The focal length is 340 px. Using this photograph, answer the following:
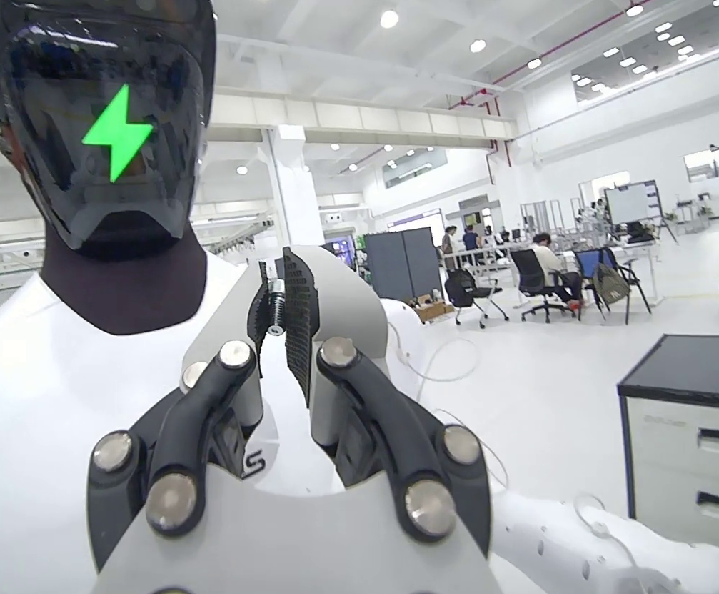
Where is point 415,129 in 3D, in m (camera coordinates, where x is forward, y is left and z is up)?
(5.958, -0.941, 2.914)

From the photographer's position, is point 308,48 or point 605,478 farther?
point 308,48

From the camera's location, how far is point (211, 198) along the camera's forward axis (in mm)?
5585

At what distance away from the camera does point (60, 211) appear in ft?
0.73

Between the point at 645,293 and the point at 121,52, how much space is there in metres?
5.24

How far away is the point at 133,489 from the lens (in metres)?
0.06

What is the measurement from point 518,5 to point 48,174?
5941 mm

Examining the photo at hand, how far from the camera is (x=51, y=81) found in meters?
0.17

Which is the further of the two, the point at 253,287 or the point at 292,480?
the point at 292,480

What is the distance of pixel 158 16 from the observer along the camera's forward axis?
0.19 metres

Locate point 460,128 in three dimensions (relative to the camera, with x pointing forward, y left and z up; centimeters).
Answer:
(645.0, -185.0, 314.0)

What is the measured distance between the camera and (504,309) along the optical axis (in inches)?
198.17

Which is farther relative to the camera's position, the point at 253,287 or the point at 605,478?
the point at 605,478

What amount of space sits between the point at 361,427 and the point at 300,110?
5577 mm

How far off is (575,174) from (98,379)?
7.57m

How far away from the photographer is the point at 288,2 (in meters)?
3.40

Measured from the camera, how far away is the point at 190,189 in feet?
0.88

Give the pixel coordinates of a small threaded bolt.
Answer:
(274, 315)
